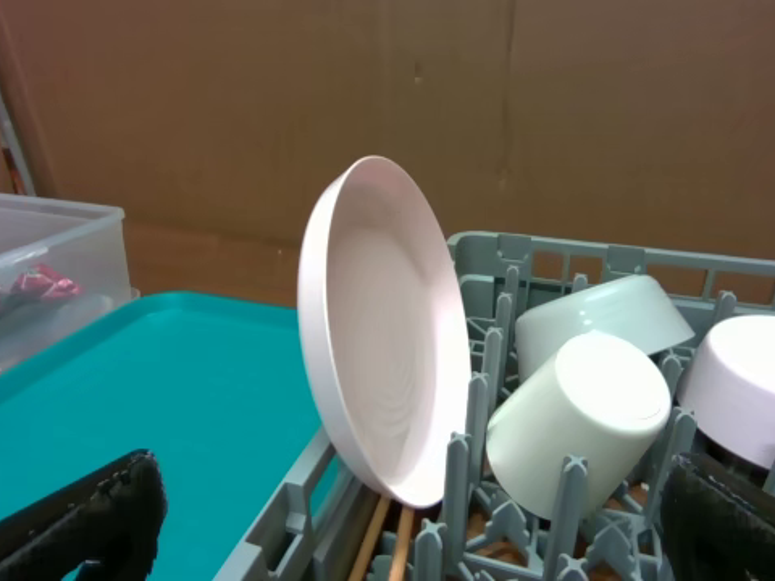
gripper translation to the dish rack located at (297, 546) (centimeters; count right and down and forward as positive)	(-4.4, +10.6, +7.2)
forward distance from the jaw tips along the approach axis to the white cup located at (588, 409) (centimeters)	11.5
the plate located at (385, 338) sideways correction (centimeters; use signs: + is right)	-1.6
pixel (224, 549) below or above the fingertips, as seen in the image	below
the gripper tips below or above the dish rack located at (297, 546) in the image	above
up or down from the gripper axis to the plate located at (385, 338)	down
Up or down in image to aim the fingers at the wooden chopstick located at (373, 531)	down
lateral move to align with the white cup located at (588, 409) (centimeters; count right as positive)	+7.7
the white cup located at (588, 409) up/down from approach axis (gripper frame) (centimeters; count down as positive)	+7.2
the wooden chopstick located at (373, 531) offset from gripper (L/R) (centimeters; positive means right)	-2.0
